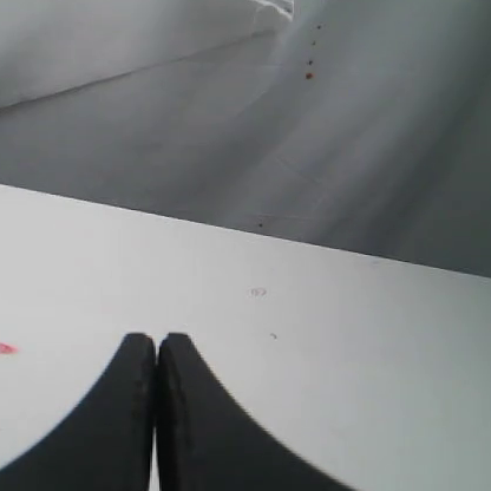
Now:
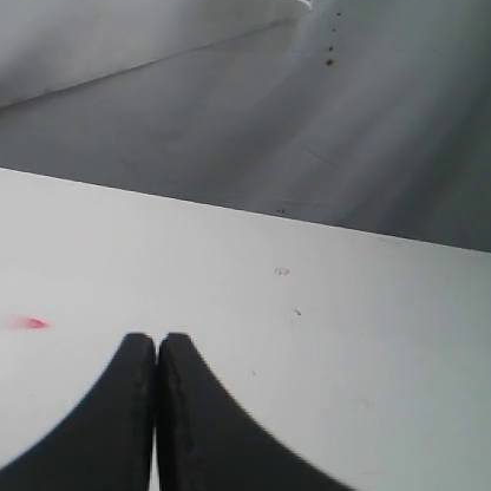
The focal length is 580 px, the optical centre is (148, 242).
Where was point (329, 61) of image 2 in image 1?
[309, 75]
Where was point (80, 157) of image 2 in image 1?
[58, 166]
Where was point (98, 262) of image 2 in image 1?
[72, 281]
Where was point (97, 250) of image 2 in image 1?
[71, 269]
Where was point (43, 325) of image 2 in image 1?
[11, 350]
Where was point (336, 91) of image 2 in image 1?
[317, 106]
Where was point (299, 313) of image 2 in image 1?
[276, 337]
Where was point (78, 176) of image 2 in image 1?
[56, 185]
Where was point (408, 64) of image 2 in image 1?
[388, 81]
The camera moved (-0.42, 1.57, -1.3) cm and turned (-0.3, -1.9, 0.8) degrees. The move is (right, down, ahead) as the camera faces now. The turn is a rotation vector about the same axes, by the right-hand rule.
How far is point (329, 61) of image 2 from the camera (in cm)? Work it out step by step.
In image 1: (309, 75)
Lens distortion: small
With the camera's turn undone = (309, 75) rotated by (0.3, 1.9, -0.8) degrees = (328, 68)
Parallax in y = 68 − 61 = 7 px, too small to triangulate
Estimated depth ≈ 86.6 cm
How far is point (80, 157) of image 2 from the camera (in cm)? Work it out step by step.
In image 1: (58, 166)
Lens distortion: small
With the camera's turn undone = (58, 166) rotated by (0.3, 1.9, -0.8) degrees = (76, 164)
Parallax in y = 164 − 157 = 7 px, too small to triangulate
Estimated depth ≈ 98.9 cm
